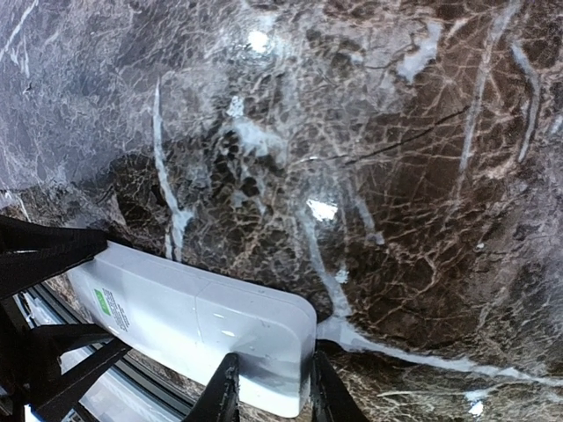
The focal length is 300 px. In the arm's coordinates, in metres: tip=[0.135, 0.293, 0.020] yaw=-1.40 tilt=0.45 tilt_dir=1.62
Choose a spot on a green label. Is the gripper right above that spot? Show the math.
Green label: at (98, 294)
Where the gripper would land: (274, 364)
Gap right in the picture ≈ -0.090 m
Gap up in the picture ≈ 0.000 m
Picture right, in the arm's axes = (cos(yaw), sin(yaw)) = (cos(-1.40), sin(-1.40)) = (0.170, -0.985)
Picture up, in the arm's axes = (-sin(yaw), cos(yaw)) = (0.985, 0.170)
Move = gap right × picture right + gap up × picture up = -0.090 × (0.170, -0.985) + 0.000 × (0.985, 0.170) = (-0.015, 0.089) m
Goal = tip + move = (0.135, 0.293) + (-0.015, 0.089) = (0.120, 0.382) m
Distance to move = √((-0.015)² + 0.089²) = 0.090 m
Lined up (within 0.02 m)? 0.090 ≥ 0.02, so no
